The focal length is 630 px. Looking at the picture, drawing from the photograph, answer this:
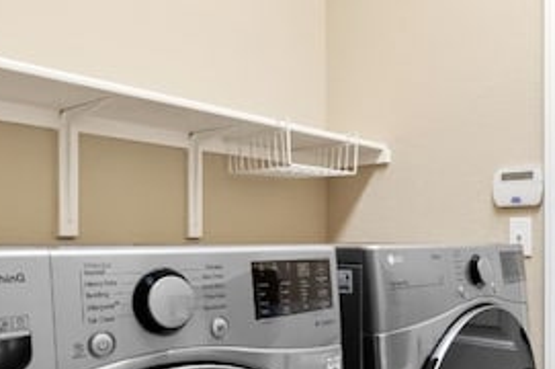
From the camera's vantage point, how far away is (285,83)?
7.44ft

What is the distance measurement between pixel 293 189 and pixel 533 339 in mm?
961

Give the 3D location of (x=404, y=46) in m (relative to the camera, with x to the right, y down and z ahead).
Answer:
(0.43, -0.45, 2.16)

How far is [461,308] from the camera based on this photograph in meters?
1.26

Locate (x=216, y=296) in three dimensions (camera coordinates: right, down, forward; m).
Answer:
(-0.08, 0.15, 0.85)

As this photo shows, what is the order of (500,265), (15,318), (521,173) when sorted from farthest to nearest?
(521,173) > (500,265) > (15,318)

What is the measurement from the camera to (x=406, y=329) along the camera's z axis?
3.68 feet

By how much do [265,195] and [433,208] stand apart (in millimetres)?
559

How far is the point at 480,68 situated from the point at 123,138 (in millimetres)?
1062

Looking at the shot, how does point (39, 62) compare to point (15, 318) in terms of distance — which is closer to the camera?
point (15, 318)

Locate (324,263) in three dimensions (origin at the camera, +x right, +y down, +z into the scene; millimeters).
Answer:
(79, 129, 1017)

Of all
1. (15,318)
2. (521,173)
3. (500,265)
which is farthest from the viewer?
(521,173)

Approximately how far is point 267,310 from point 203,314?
4.4 inches

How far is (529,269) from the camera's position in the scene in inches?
68.5

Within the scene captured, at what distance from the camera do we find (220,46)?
207cm

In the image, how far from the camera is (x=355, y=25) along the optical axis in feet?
7.63

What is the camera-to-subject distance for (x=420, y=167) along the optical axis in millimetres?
2059

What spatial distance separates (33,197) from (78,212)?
11 cm

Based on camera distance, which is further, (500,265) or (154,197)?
(154,197)

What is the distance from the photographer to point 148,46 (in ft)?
6.18

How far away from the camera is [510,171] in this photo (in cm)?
181

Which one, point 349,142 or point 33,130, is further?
point 349,142

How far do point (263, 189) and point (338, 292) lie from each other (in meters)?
1.05
